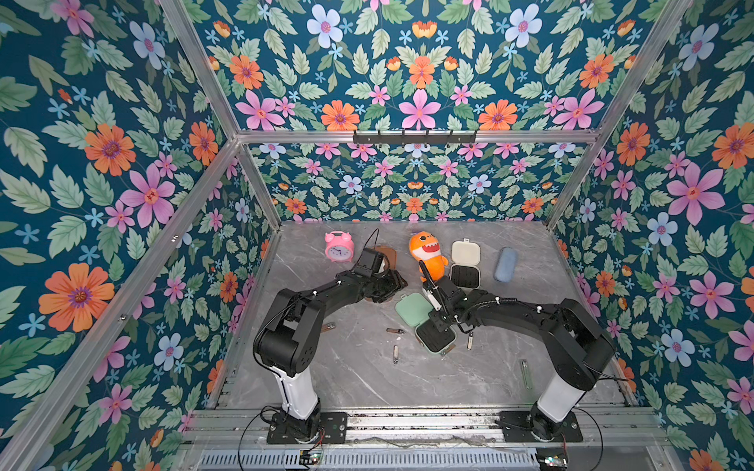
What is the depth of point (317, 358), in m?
0.868
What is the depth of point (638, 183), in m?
0.823
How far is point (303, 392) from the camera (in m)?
0.600
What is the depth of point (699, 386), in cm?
66.5
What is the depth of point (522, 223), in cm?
123.0
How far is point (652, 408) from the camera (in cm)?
78.7
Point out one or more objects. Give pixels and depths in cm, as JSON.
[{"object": "white vented cable duct", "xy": [209, 460], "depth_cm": 71.4}, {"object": "blue closed case", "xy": [507, 258], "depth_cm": 108.8}, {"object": "cream open clipper case", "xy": [465, 254], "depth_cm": 111.3}, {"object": "green nail file", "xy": [526, 371], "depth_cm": 83.7}]
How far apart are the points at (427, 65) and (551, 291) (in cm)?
83.7
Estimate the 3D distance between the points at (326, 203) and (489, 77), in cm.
73.3
